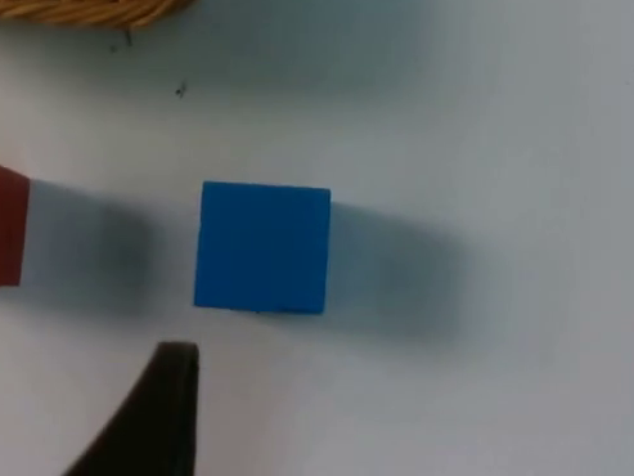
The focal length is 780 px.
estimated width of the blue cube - 5 cm
